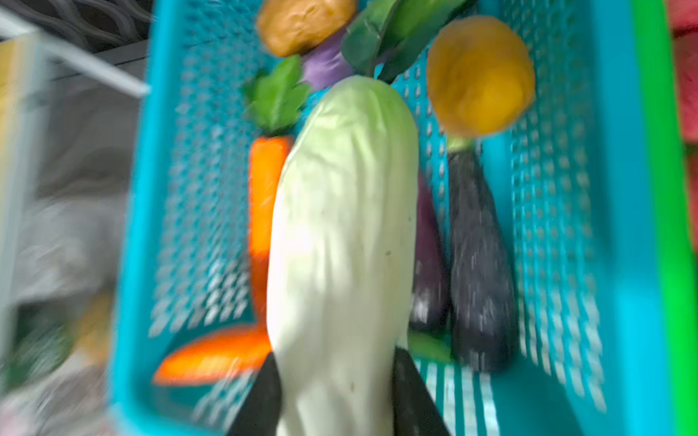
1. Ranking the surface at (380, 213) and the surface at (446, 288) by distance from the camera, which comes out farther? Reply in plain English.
Between the surface at (380, 213) and the surface at (446, 288), the object deeper in the scene is the surface at (446, 288).
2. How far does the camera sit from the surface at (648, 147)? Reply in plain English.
From where the picture was taken, the surface at (648, 147) is about 13.7 cm away.
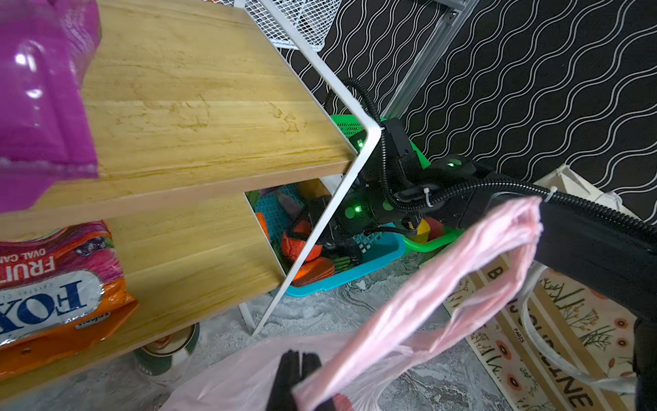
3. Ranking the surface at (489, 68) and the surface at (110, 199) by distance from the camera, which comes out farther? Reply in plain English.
Between the surface at (489, 68) and the surface at (110, 199), the object deeper in the scene is the surface at (489, 68).
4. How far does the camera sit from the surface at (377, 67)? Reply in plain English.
From where the picture was taken, the surface at (377, 67) is about 69.5 cm away.
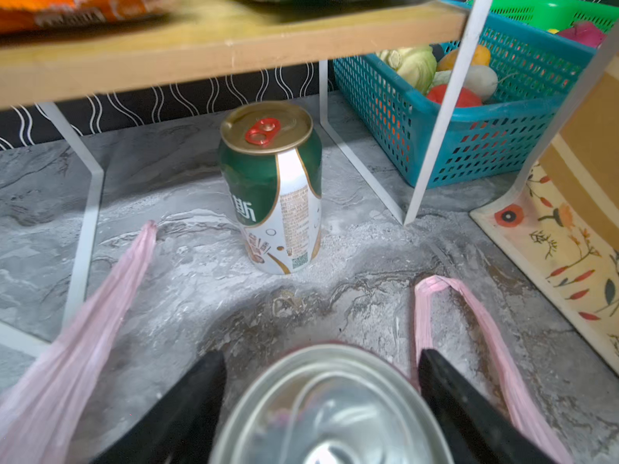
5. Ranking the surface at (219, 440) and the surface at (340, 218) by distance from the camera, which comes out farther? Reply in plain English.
Between the surface at (219, 440) and the surface at (340, 218), the object deeper in the scene is the surface at (340, 218).
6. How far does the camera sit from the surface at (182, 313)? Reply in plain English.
From where the picture was taken, the surface at (182, 313) is about 20.7 cm away.
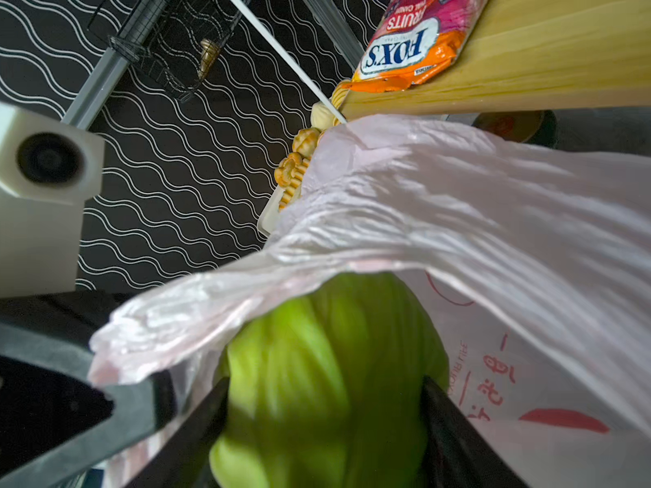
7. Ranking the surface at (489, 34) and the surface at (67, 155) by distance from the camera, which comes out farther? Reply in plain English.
Between the surface at (489, 34) and the surface at (67, 155), the object deeper in the scene is the surface at (489, 34).
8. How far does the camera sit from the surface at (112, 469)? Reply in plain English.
From where the picture was taken, the surface at (112, 469) is about 8.7 cm away.
